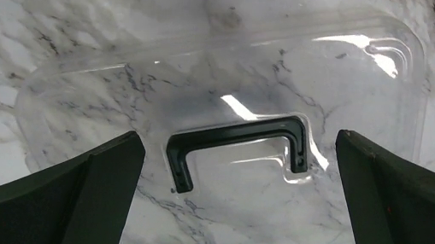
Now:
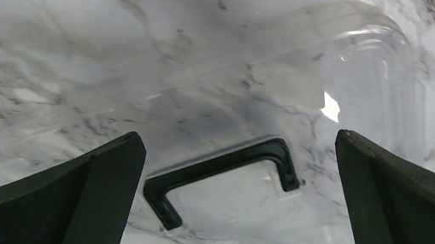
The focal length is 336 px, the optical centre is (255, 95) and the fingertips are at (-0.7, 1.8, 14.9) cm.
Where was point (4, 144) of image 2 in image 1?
[50, 81]
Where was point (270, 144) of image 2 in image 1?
[289, 121]
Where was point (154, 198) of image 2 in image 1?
[175, 156]
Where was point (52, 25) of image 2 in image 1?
out of view
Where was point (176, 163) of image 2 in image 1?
[202, 125]
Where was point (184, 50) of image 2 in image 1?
[231, 27]
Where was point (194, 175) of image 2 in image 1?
[216, 139]
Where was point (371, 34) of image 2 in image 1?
[391, 38]
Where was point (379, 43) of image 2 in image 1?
[397, 48]
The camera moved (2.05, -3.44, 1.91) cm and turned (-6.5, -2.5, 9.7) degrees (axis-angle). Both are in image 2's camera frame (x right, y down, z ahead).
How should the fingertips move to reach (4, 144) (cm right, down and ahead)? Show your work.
In image 1: (50, 81)
Lens distortion: small
With the camera's turn undone = (50, 81) rotated by (6.5, 2.5, -9.7) degrees = (66, 77)
Parallax in y = 77 - 144 = -67 px
Pixels from centre = 77 - 95 = -18 px
Depth = (focal length · move down - pixels from centre · move ahead) / parallax = (336 · (-3.44) - (-18) · 1.91) / (-67) = (-1155.84 - (-34.38)) / (-67) = -1121.46 / (-67) = 16.7 cm
Right of the camera ≈ -12.6 cm
Down from the camera ≈ 2.5 cm
From the fingertips = (right, down, depth) - fingertips = (-12.6, 2.5, 16.7) - (-0.7, 1.8, 14.9) = (-11.9, 0.7, 1.8) cm
Would the fingertips close on that exact spot? no
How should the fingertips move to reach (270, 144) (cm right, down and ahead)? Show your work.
In image 1: (289, 121)
Lens distortion: small
With the camera's turn undone = (289, 121) rotated by (6.5, 2.5, -9.7) degrees = (304, 76)
Parallax in y = 76 - 144 = -68 px
Pixels from centre = 76 - 95 = -19 px
Depth = (focal length · move down - pixels from centre · move ahead) / parallax = (336 · (-3.44) - (-19) · 1.91) / (-68) = (-1155.84 - (-36.29)) / (-68) = -1119.55 / (-68) = 16.5 cm
Right of the camera = (x - centre x) · depth / focal length = (270 - 255) · 16.5 / 336 = 0.7 cm
Down from the camera = (y - centre y) · depth / focal length = (144 - 95) · 16.5 / 336 = 2.4 cm
From the fingertips = (right, down, depth) - fingertips = (0.7, 2.4, 16.5) - (-0.7, 1.8, 14.9) = (1.4, 0.6, 1.6) cm
Would the fingertips close on that exact spot? maybe
